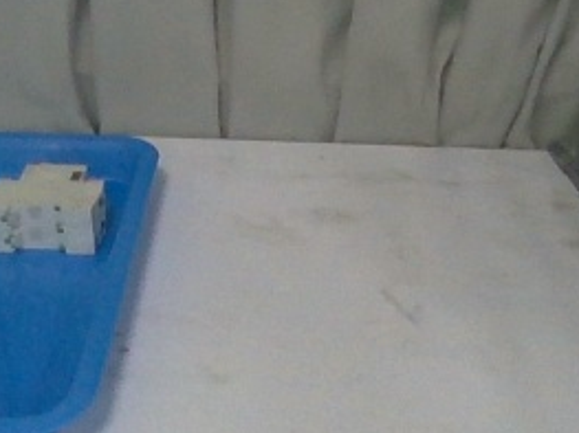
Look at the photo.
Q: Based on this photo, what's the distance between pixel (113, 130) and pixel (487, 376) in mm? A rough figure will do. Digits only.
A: 387
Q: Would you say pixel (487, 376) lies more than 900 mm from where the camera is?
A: No
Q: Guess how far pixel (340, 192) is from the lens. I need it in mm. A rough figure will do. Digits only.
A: 687
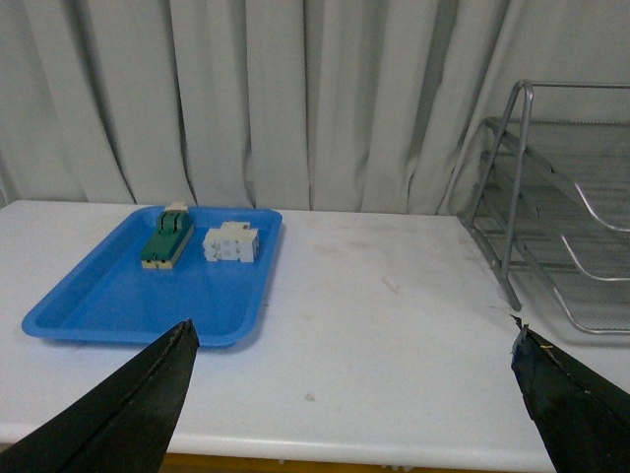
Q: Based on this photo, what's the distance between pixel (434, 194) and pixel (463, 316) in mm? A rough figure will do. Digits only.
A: 288
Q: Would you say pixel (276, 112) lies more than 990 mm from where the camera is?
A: No
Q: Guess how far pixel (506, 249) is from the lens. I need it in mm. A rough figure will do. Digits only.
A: 551
